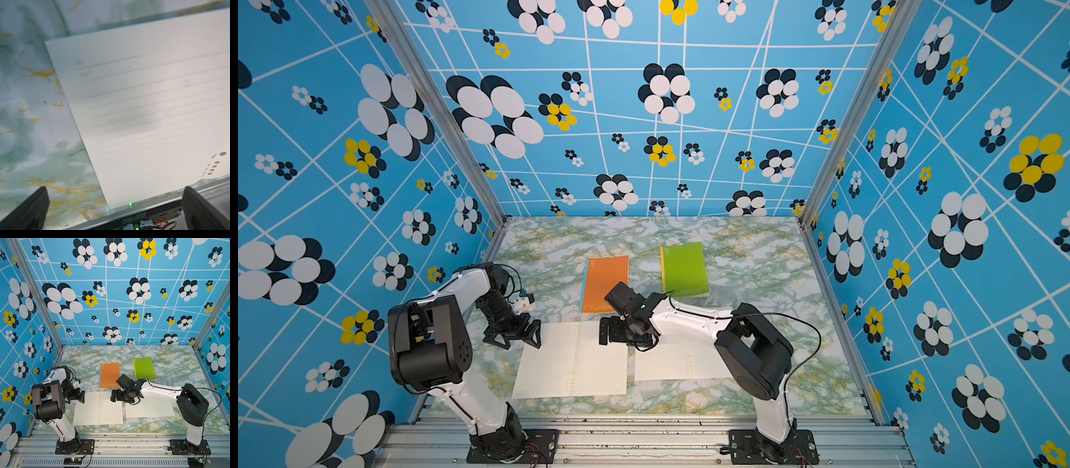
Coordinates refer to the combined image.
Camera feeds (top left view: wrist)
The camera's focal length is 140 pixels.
> Looking at the image, does the black board near 135,220 sit to the right of the end effector? Answer yes or no.
Yes.
> How far is the black board near 135,220 in front of your fingers, counting only the direction they point in m?
0.081 meters.
